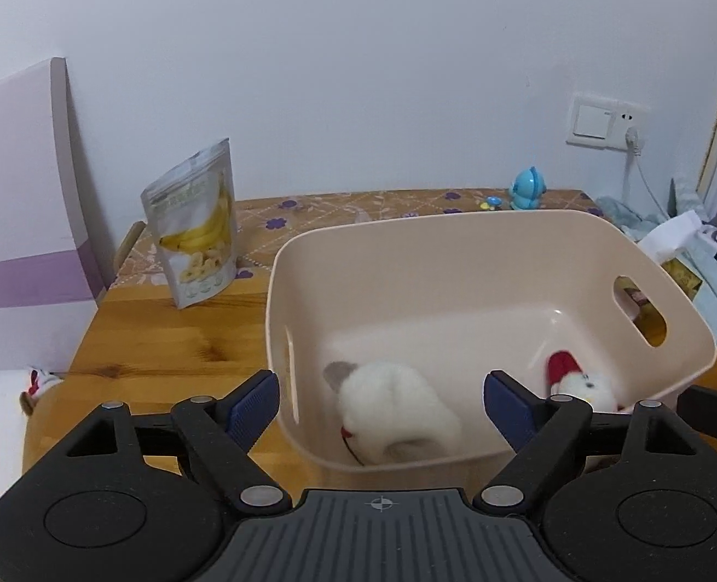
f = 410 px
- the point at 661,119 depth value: 21.7 inches
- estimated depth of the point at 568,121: 22.0 inches
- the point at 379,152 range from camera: 22.9 inches
